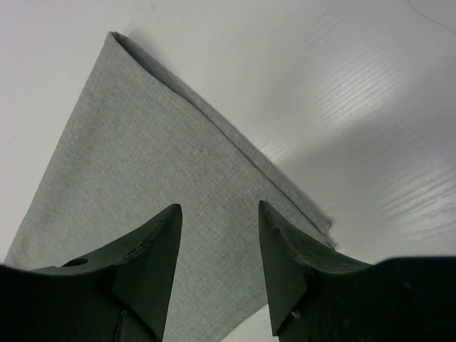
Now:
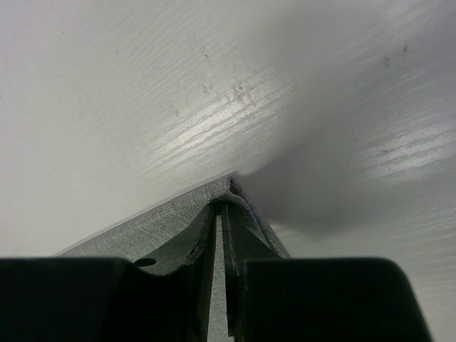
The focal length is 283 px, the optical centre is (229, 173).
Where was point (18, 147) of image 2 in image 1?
[39, 86]
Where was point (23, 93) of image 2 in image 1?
[45, 47]
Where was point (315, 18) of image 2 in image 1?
out of view
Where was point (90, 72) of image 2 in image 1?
[80, 21]
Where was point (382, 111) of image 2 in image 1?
out of view
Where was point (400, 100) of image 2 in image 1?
out of view
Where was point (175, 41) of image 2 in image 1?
out of view
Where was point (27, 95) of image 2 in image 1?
[47, 48]
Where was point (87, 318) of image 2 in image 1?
on the gripper
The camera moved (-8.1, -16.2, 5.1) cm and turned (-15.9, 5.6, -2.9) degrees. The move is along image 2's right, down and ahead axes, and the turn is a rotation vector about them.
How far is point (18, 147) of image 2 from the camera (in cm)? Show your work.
Same point in image 1: (39, 86)
Lens distortion: small
Corrected for the turn = (39, 86) rotated by (15.9, -5.6, 2.9) degrees = (-30, -37)
Parallax in y = -37 − 147 = -184 px
Pixels from centre = -37 − 173 = -210 px
Depth = (focal length × move down − pixels from centre × move ahead) ÷ parallax = (283 × (-16.2) − (-210) × 5.1) ÷ (-184) = (-4584.6 − (-1071)) ÷ (-184) = -3513.6 ÷ (-184) = 19.1 cm
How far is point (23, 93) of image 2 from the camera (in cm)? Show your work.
Same point in image 1: (45, 47)
Lens distortion: small
Corrected for the turn = (45, 47) rotated by (15.9, -5.6, 2.9) degrees = (-31, -95)
Parallax in y = -95 − 93 = -188 px
Pixels from centre = -95 − 173 = -268 px
Depth = (focal length × move down − pixels from centre × move ahead) ÷ parallax = (283 × (-16.2) − (-268) × 5.1) ÷ (-188) = (-4584.6 − (-1366.8)) ÷ (-188) = -3217.8 ÷ (-188) = 17.1 cm
